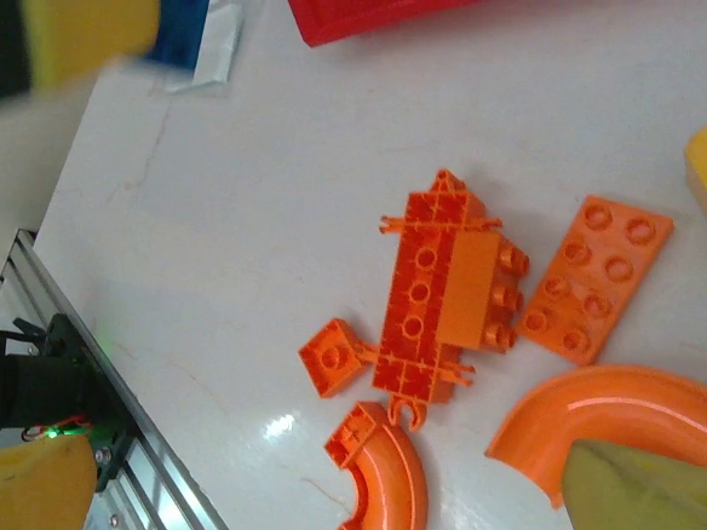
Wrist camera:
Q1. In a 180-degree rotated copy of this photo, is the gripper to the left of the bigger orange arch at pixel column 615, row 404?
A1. no

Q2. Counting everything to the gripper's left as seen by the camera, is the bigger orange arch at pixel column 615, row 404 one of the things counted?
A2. no

